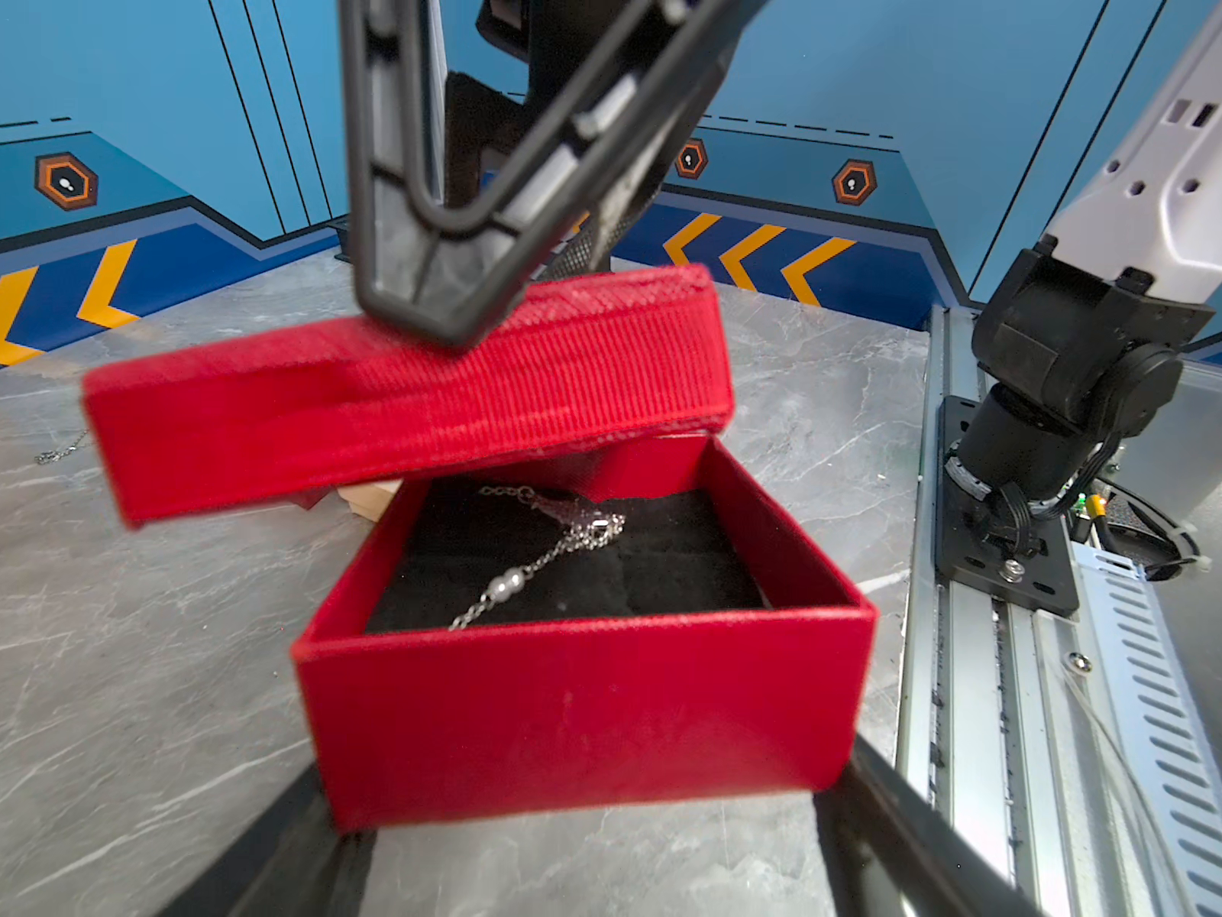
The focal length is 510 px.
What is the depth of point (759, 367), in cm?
48.1
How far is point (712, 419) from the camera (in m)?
0.07
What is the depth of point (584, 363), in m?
0.07
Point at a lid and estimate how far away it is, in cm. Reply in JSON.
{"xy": [398, 396], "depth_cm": 6.8}
